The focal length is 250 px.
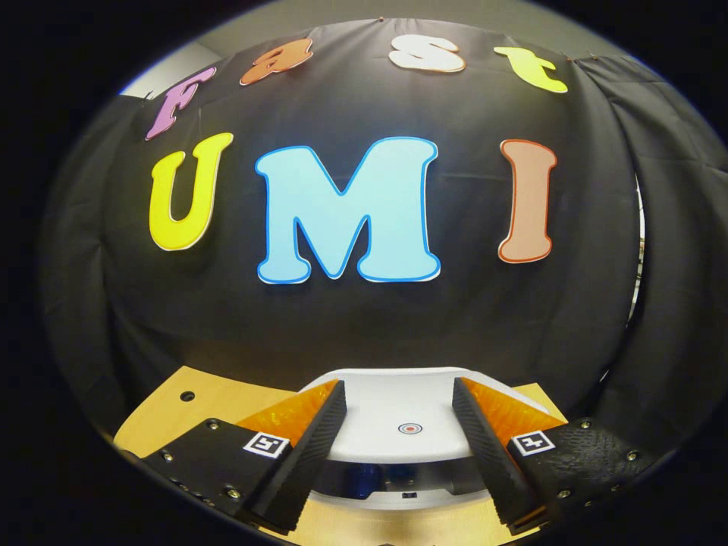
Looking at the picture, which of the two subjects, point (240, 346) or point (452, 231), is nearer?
point (452, 231)

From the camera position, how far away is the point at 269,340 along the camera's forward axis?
1.646 feet

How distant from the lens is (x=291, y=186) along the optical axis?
1.317 ft

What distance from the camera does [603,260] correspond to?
1.198 feet

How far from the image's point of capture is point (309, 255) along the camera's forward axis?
43.0cm

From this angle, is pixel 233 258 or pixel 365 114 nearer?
pixel 365 114

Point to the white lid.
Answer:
(396, 414)

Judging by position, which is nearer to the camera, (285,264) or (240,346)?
(285,264)

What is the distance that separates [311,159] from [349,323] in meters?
0.36

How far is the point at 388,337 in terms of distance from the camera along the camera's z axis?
1.547 ft

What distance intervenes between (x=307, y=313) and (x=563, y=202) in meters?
0.63

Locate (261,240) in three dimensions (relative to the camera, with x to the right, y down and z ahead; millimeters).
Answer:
(-203, -72, 438)

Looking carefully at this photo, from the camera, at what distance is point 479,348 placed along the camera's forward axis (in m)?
0.49

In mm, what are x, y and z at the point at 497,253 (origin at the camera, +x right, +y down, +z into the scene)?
(260, -46, 416)

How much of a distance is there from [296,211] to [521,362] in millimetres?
687

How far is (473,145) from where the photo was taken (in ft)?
1.18

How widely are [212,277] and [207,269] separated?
0.03m

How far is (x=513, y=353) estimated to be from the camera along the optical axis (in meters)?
0.50
